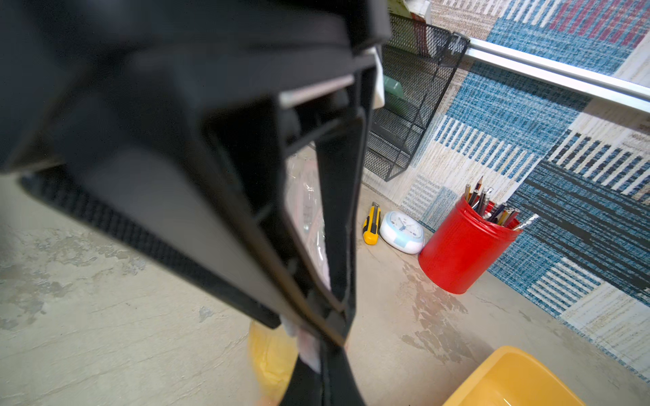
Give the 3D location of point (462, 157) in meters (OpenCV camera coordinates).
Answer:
(0.349, -0.102, 0.563)

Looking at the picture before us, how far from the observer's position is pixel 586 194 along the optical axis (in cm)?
44.4

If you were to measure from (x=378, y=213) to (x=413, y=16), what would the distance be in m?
0.375

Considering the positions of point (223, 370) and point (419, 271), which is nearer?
point (223, 370)

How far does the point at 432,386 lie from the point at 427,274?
0.657ft

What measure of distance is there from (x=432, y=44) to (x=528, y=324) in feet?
1.815

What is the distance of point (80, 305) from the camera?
241 millimetres

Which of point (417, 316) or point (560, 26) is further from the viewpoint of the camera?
point (560, 26)

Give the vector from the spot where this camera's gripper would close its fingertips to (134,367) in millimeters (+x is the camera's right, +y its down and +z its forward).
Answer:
(-179, 97, 122)

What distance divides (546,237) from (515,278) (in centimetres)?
11.3

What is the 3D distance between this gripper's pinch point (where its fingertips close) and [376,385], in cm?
24.4

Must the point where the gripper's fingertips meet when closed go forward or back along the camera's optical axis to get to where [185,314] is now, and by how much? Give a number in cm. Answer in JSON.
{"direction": "forward", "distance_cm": 17.1}

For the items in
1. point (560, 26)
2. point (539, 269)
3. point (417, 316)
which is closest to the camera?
point (417, 316)

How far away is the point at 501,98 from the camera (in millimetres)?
492

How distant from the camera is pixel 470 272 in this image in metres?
0.420

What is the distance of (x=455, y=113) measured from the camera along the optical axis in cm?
55.2

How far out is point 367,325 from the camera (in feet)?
1.088

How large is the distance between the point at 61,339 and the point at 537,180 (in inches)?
30.49

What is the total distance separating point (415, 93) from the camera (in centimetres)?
57.7

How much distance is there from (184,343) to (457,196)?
2.047 ft

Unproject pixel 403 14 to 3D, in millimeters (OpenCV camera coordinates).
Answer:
(153, -324, 422)

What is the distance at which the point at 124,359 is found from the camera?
0.219m

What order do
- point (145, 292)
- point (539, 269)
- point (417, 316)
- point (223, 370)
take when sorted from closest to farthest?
point (223, 370) < point (145, 292) < point (417, 316) < point (539, 269)

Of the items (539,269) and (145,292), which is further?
(539,269)

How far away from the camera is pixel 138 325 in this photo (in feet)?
0.799

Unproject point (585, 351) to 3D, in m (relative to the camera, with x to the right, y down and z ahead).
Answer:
(0.511, 0.271, 0.441)

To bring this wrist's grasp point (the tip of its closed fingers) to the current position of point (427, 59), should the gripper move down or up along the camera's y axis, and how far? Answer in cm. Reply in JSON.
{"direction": "up", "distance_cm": 34.6}
